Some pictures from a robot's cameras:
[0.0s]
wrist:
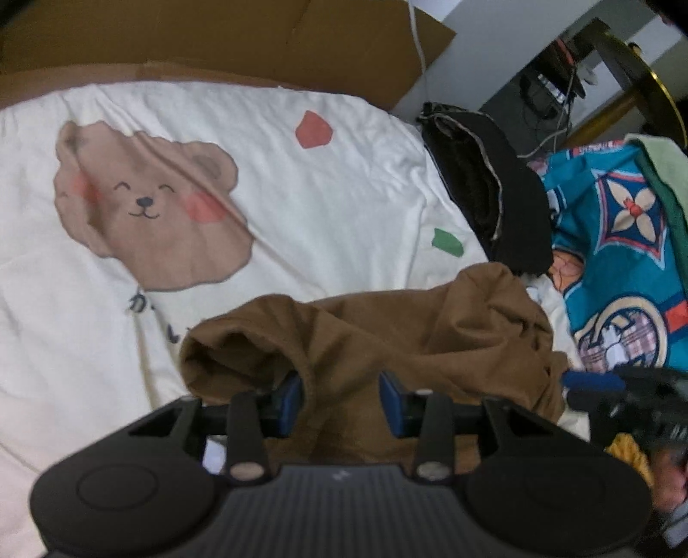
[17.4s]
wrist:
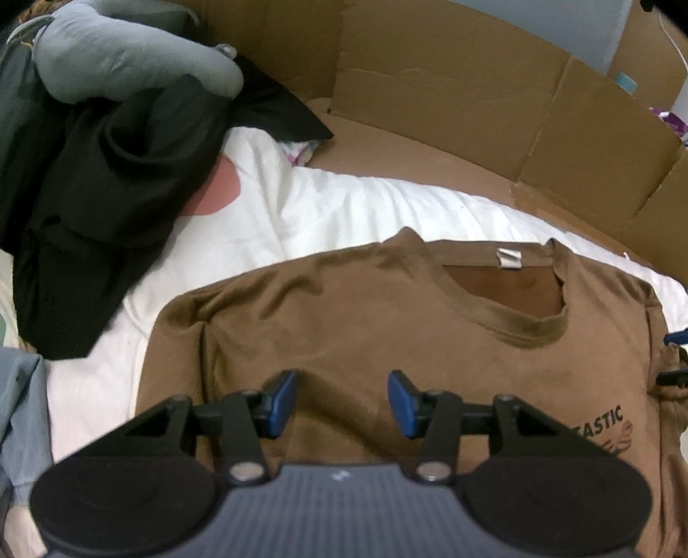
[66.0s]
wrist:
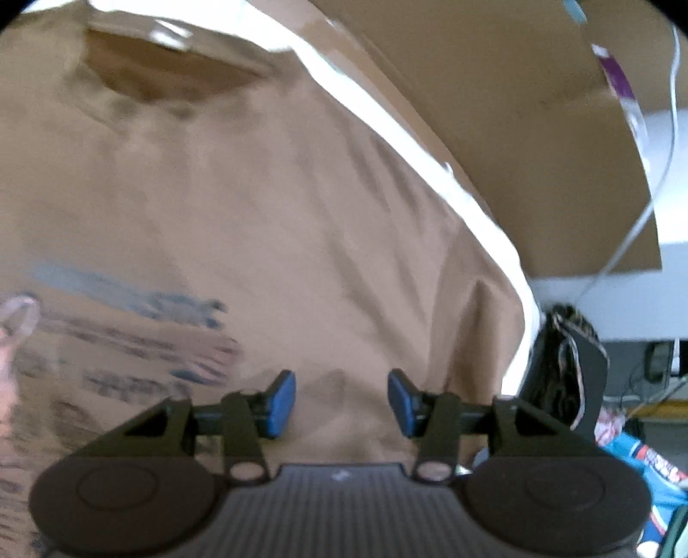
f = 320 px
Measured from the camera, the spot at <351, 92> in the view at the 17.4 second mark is 13.8 in away.
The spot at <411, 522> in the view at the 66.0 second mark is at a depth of 1.7 in.
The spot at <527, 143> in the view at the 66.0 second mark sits 10.0 in from the camera.
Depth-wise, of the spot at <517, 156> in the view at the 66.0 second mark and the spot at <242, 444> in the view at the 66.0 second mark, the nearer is the spot at <242, 444> in the view at the 66.0 second mark.
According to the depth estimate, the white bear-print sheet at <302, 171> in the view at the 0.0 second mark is 13.4 in from the camera.
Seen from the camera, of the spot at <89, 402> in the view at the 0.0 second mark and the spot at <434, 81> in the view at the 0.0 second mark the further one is the spot at <434, 81> in the view at the 0.0 second mark.
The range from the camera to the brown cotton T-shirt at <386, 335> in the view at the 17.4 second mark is 8.0 in.
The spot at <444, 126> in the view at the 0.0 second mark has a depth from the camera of 18.0 in.
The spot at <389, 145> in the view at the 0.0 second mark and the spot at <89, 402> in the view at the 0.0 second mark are 19.6 in apart.
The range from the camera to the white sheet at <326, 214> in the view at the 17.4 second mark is 9.7 in.
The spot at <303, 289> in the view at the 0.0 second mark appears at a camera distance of 10.6 in.
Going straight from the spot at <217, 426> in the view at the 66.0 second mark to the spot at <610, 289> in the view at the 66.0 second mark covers 15.3 in.
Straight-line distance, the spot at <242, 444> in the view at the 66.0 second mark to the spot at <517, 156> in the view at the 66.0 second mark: 13.5 in.
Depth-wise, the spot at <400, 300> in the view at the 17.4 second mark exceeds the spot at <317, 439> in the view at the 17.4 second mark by 1.9 in.
